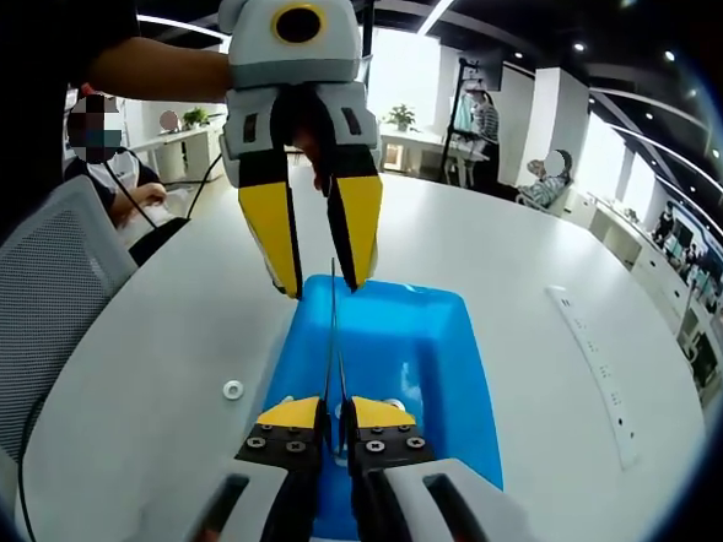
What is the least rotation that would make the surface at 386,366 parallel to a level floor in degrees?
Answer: 1 degree
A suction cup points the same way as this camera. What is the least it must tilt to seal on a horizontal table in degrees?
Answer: 55 degrees
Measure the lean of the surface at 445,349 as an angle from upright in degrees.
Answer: 10 degrees
